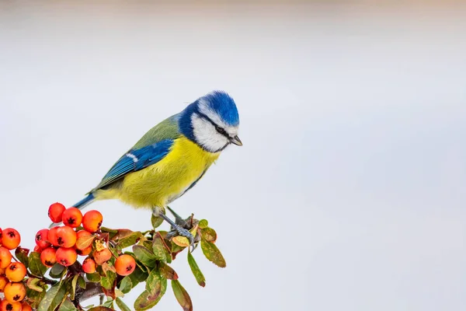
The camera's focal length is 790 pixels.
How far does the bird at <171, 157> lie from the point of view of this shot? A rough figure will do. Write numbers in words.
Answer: Forty-nine centimetres
